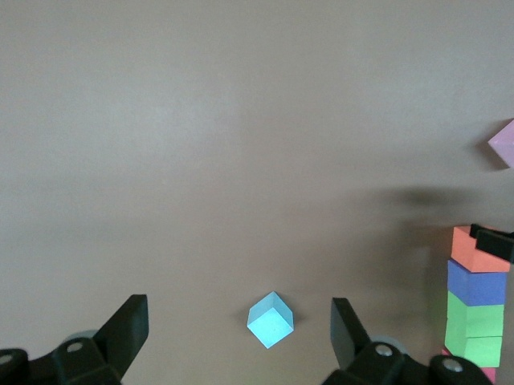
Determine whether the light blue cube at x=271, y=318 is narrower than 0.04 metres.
nope
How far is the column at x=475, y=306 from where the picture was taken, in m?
about 0.526 metres
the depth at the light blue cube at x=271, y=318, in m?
about 0.548 metres
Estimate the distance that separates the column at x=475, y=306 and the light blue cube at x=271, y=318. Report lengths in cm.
about 34.9 centimetres
